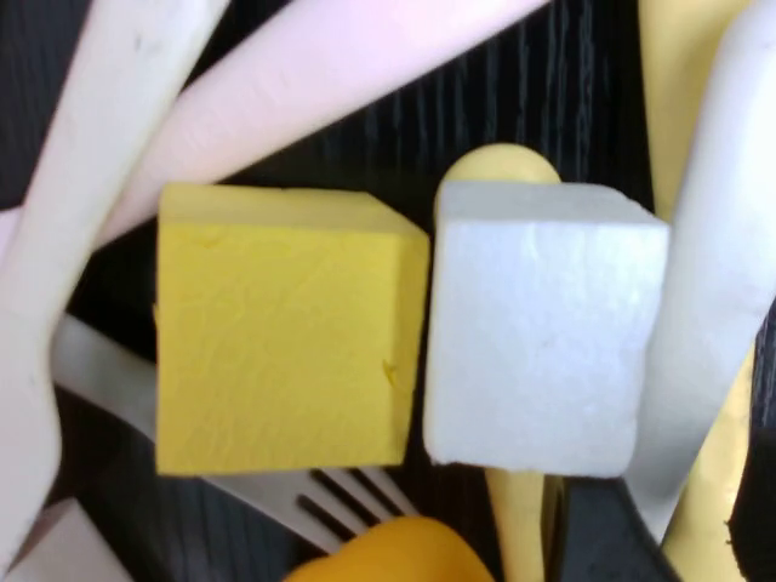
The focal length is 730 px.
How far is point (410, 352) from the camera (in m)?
0.100
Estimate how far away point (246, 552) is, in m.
0.147
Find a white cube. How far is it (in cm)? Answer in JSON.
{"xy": [540, 329], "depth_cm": 9.4}
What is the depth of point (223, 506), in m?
0.145
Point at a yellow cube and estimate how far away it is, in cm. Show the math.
Location: (285, 334)
Endpoints: (157, 328), (420, 339)
Span in pixels = sqrt((420 - 157)^2 + (339 - 328)^2) = 263 px
Physical span: about 3.4 cm
Distance from the camera = focal length * physical span / span in pixels = 730 * 3.4 / 263 = 9.4 cm
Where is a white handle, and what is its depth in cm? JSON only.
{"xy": [715, 267], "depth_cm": 10.7}
